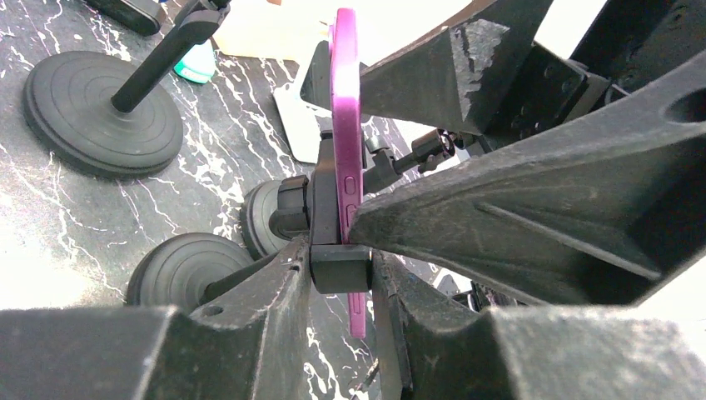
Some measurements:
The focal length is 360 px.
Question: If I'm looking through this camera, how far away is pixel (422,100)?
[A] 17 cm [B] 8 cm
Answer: A

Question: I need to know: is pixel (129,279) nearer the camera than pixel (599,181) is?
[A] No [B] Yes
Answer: A

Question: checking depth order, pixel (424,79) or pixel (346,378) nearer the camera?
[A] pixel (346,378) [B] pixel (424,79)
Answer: B

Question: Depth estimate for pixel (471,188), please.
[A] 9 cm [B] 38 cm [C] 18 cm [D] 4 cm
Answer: A

